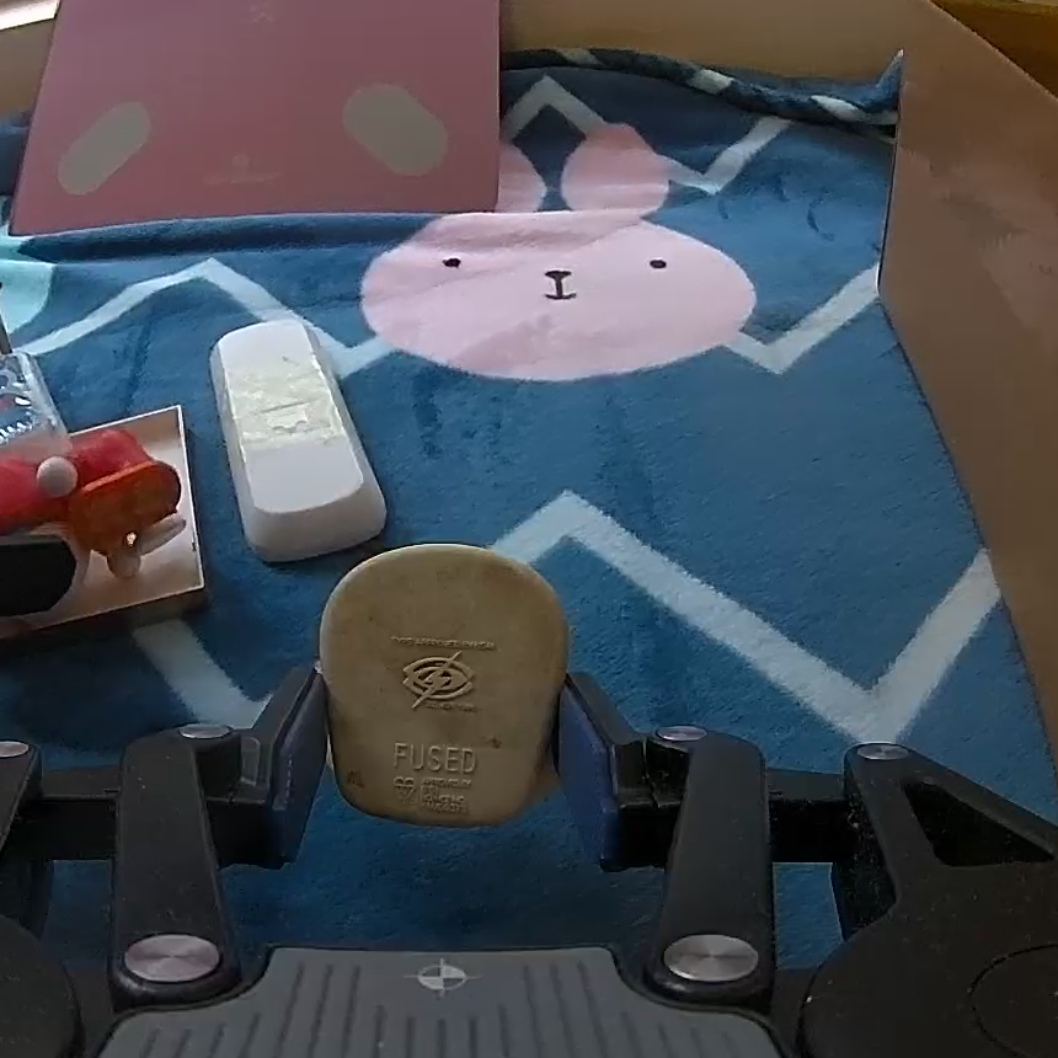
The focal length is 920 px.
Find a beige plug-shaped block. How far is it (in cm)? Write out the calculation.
Pixel: (439, 641)
Edges: (444, 545), (444, 824)
Size in the image = 824 - 545 = 279 px
Actual size: about 4.3 cm
Distance from the camera = focal length * actual size / size in the image = 920 * 4.3 / 279 = 14.2 cm
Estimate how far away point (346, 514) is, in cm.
25.3
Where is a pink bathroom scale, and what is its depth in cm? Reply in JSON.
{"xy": [268, 36], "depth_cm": 44.0}
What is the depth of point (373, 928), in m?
0.170
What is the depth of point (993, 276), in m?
0.221
